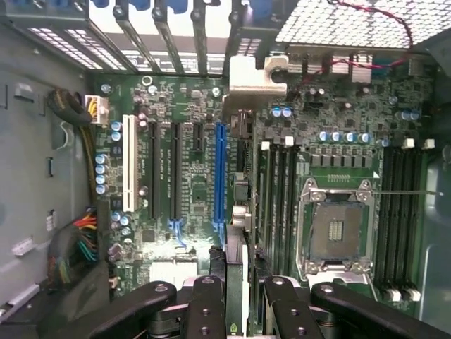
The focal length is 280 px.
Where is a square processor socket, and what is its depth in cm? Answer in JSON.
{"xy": [337, 220], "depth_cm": 27.1}
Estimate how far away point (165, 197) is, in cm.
26.1
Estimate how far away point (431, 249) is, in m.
0.268
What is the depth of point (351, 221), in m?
0.271
